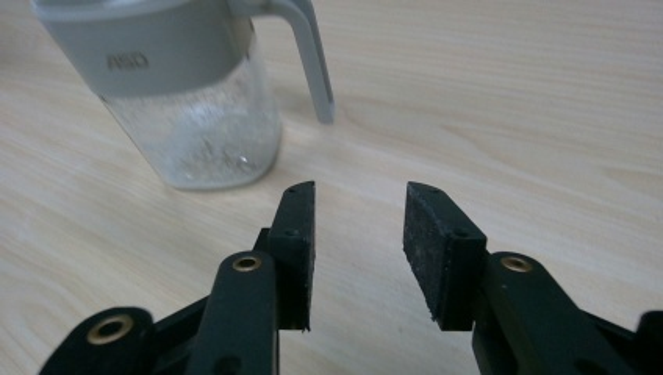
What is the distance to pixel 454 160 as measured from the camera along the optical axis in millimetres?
195

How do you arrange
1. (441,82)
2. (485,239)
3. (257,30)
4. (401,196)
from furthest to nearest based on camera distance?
(257,30) > (441,82) > (401,196) > (485,239)

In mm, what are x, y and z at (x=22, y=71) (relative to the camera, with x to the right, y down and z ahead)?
(-286, -108, 313)

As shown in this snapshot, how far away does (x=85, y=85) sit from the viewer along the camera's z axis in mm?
286

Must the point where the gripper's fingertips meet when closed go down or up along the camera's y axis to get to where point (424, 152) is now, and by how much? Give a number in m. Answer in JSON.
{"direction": "up", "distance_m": 0.027}

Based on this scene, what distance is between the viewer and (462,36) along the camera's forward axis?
0.915ft

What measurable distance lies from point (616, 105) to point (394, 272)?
18.3 cm

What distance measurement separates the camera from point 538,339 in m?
0.050

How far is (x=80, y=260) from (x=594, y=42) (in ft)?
1.217

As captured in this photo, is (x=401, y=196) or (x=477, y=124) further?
(x=477, y=124)

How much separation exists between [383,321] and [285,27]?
0.279 metres

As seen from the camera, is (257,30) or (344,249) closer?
(344,249)

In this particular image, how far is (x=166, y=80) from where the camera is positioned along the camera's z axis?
0.140 m

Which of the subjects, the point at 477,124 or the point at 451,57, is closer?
the point at 477,124

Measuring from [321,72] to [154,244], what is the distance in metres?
0.128

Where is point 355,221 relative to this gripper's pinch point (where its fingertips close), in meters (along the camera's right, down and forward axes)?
(0.004, 0.011, 0.063)

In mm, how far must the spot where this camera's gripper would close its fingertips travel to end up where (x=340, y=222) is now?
65

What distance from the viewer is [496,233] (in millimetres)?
163

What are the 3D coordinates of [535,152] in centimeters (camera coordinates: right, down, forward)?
(11.7, -2.0, 19.3)

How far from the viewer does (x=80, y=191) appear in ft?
0.681

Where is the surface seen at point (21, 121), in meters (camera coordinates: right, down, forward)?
(-0.241, -0.051, 0.262)

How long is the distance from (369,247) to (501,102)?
0.139m

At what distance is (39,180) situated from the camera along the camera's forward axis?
217 mm

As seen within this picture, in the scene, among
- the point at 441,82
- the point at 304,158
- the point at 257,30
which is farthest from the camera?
the point at 257,30

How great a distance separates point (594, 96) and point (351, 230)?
18.6cm

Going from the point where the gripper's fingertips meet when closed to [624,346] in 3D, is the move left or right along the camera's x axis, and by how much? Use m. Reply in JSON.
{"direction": "right", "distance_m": 0.043}

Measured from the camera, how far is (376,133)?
21.5 centimetres
